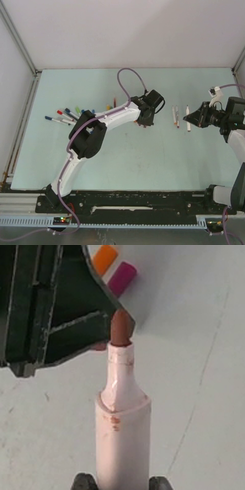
### Please tell me the depth of pixel column 164, row 262 as seen from the camera. [cm]
The camera is 35.8 cm from pixel column 164, row 262.

### The white pen barrel located at column 123, row 423: more than 7 cm from the lens or not? Yes or no?
Yes.

### depth from camera for pixel column 69, row 439
[cm]
I'd estimate 36.5 cm.

### Which of these two is further from the camera: pixel column 179, row 484, pixel column 0, row 433?
Pixel column 0, row 433, I'd say.

### In terms of depth, which comes first from the camera: pixel column 201, row 455 or pixel column 44, row 449?
Pixel column 201, row 455 is in front.

